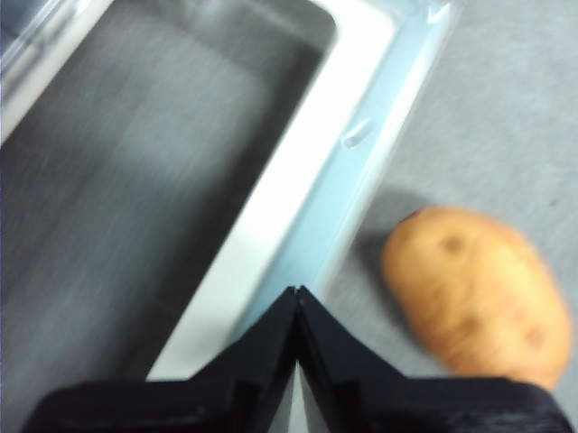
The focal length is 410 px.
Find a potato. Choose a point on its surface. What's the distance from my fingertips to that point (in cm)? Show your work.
Where the fingertips would meet: at (299, 315), depth ≈ 12.3 cm
Potato: at (475, 292), depth ≈ 17.5 cm
Forward = object depth - fingertip depth = 17.5 - 12.3 = 5.2 cm
Right of the fingertips ≈ 7.5 cm
Down from the fingertips ≈ 0.3 cm
Straight-line distance = √(forward² + right² + down²) = √(5.2² + 7.5² + 0.3²) = 9.1 cm
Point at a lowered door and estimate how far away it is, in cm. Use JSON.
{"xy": [135, 180], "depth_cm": 19.4}
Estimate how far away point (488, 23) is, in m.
0.25
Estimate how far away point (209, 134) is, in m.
0.20
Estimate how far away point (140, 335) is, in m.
0.18
